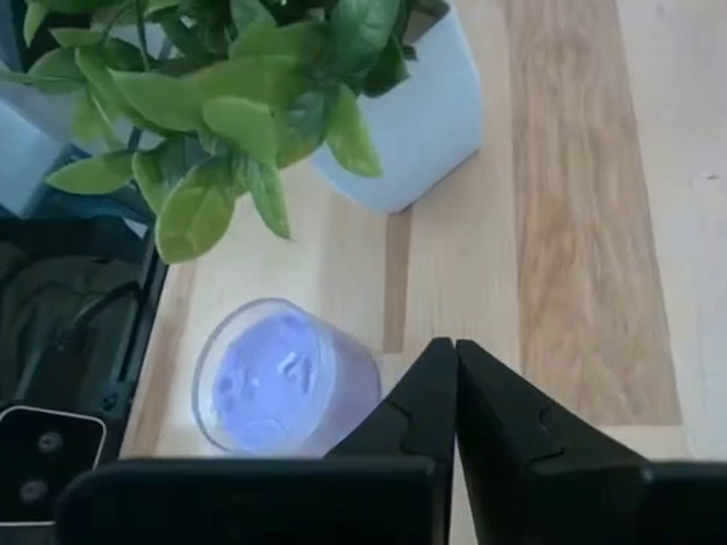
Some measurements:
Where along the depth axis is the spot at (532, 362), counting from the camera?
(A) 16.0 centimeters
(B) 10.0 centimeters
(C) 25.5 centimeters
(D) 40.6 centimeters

(A)

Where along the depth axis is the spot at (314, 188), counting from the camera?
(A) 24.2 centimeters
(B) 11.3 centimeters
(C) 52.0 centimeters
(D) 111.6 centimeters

(A)

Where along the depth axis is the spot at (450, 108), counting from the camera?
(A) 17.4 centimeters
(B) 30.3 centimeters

(A)

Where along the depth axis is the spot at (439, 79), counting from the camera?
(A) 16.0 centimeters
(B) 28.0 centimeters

(A)

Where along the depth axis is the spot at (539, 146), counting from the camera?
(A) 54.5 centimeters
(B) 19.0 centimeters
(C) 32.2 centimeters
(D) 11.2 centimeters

(B)

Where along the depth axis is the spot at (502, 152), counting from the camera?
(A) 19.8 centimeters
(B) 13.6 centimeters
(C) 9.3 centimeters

(A)

